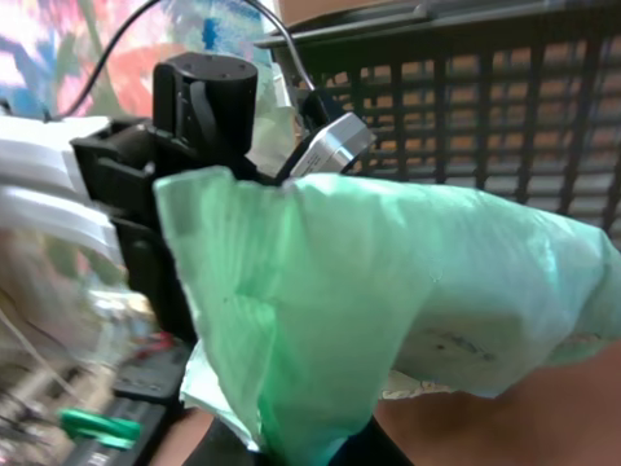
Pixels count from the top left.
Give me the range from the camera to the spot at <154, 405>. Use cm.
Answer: 36.1
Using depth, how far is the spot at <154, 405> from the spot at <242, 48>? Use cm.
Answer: 74.0
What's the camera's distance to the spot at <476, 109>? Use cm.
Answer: 37.7
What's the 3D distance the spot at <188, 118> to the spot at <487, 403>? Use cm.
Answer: 31.7
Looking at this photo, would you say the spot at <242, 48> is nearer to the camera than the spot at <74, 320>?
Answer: Yep.
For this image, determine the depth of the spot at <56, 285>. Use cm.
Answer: 145.6
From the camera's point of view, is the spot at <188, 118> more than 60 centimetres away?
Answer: Nope.
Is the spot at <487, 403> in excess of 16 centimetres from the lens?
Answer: Yep.
